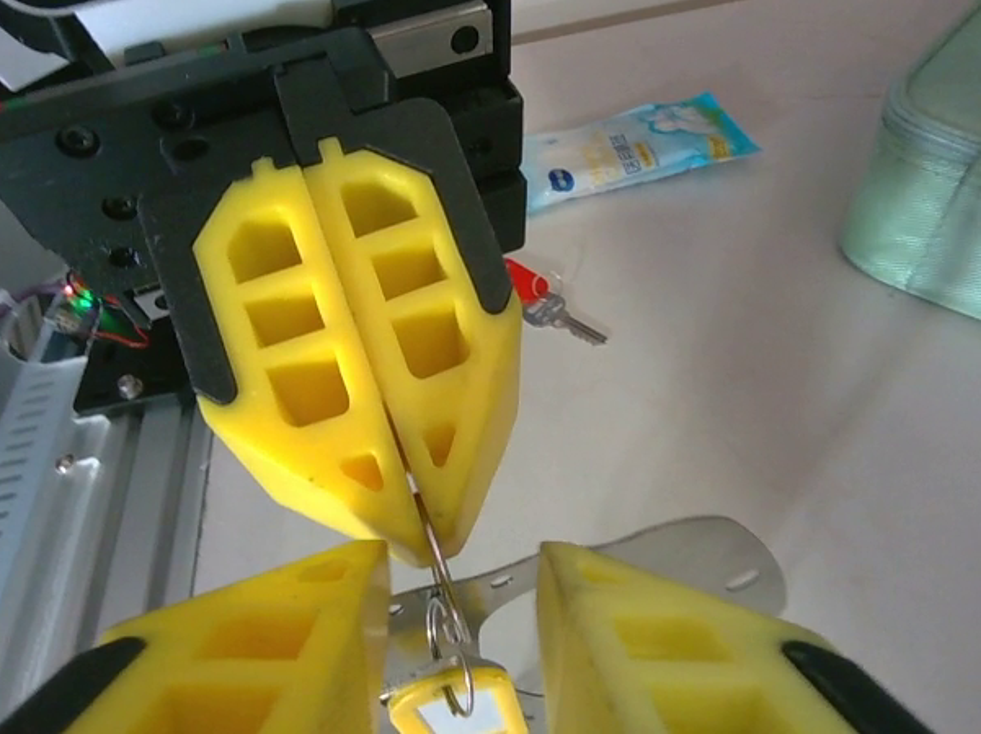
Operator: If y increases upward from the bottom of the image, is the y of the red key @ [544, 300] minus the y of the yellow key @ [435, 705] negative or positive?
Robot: positive
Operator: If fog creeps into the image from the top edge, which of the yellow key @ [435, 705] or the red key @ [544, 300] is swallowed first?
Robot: the red key
